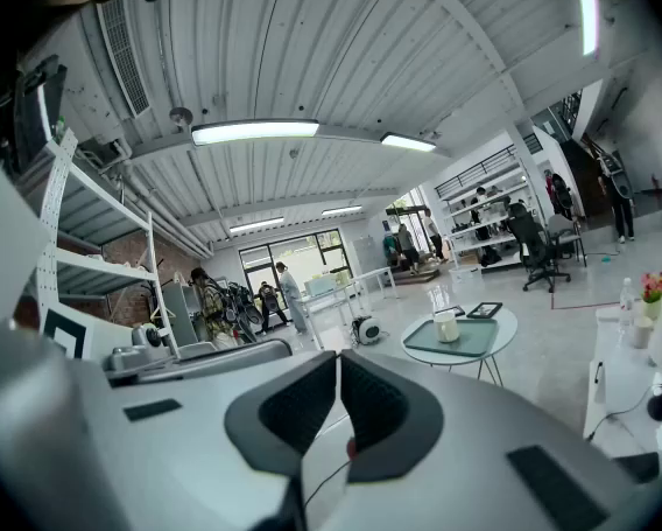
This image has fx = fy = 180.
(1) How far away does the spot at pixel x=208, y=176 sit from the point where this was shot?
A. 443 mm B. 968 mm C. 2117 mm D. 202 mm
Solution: C. 2117 mm
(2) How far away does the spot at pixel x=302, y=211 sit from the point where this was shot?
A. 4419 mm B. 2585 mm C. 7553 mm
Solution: A. 4419 mm
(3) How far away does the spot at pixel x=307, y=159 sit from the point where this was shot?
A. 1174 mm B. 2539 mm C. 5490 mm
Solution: B. 2539 mm
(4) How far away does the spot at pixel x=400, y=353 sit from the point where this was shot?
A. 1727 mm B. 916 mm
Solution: A. 1727 mm
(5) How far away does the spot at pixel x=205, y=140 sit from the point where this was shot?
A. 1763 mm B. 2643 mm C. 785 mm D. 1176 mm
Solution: D. 1176 mm
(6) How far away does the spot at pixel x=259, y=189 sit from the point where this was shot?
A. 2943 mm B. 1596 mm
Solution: A. 2943 mm
